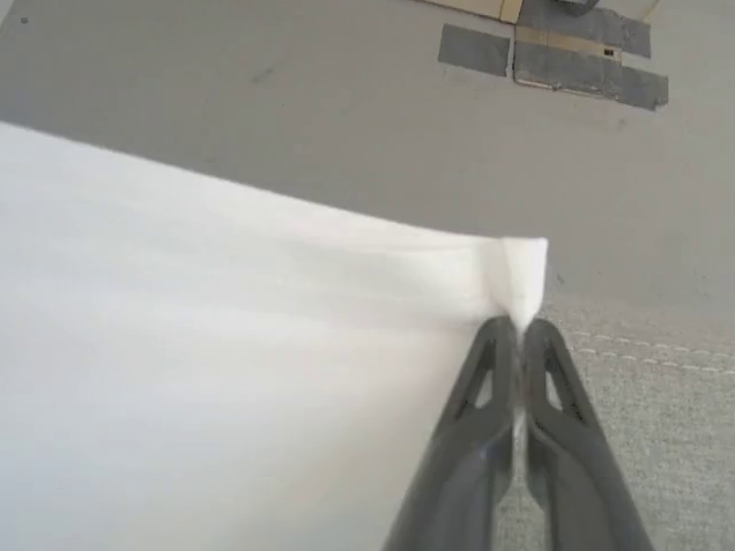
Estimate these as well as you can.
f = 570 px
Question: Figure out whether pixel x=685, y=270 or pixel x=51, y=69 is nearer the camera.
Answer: Pixel x=685, y=270

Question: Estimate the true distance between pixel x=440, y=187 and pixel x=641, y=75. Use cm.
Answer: 26.0 centimeters

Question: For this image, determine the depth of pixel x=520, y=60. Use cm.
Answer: 56.5 centimeters

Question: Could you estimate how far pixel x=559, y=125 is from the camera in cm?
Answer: 54.4 centimeters

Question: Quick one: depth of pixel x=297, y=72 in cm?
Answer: 57.1 centimeters

